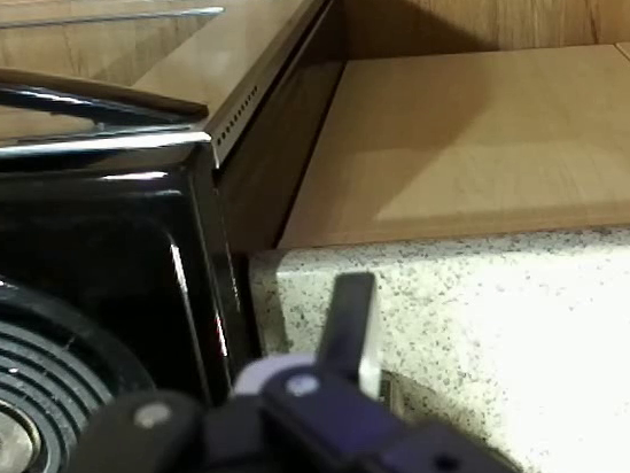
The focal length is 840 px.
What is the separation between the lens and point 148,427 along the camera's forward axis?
10.9 cm

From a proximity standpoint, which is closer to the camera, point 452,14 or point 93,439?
point 93,439

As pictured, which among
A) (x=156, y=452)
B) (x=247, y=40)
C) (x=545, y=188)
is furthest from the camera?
(x=247, y=40)

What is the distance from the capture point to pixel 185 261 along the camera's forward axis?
1.677 feet

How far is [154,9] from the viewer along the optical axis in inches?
45.61

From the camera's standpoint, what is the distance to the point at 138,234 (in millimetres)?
508

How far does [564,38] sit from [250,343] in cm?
97.2

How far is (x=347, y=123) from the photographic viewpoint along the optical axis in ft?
3.262

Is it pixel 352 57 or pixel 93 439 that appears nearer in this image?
pixel 93 439

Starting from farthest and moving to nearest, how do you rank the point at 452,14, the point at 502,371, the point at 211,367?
the point at 452,14
the point at 502,371
the point at 211,367

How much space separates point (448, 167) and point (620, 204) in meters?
0.190

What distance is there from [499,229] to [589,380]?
5.23 inches

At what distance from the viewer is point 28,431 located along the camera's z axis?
22.43 inches

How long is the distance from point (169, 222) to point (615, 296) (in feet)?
0.977

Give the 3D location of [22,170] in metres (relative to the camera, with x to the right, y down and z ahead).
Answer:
(-0.168, -0.039, 0.526)

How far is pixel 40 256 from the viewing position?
52.2 cm

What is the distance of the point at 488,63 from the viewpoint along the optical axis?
1221 millimetres

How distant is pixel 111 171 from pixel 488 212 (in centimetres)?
31.2

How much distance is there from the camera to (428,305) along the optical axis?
57.7 centimetres

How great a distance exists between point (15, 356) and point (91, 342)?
4.8cm

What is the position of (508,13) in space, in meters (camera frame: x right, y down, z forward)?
(0.315, -0.365, 1.337)

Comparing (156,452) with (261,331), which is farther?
(261,331)

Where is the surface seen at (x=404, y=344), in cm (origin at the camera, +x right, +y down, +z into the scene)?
(6.4, 7.7, 59.3)
